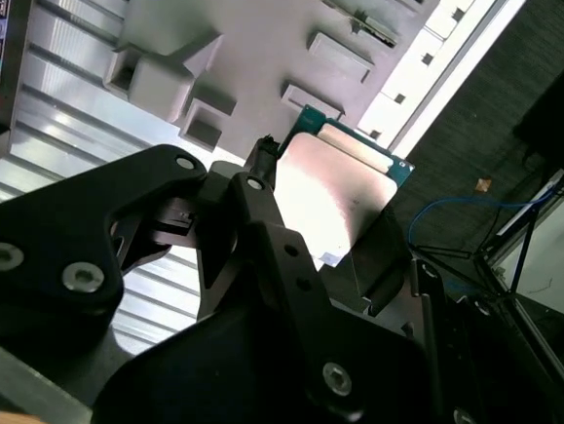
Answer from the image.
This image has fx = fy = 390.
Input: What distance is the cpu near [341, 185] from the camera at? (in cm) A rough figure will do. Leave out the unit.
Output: 14
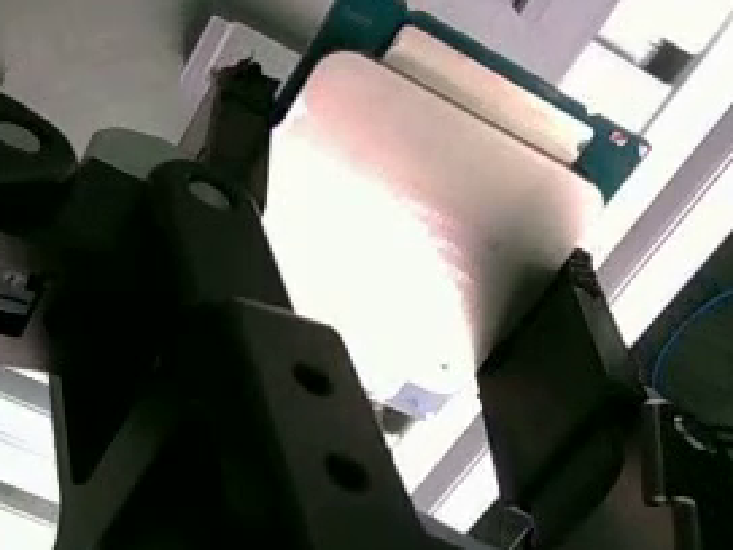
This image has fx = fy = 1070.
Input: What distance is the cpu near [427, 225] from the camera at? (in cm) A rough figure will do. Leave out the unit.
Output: 14
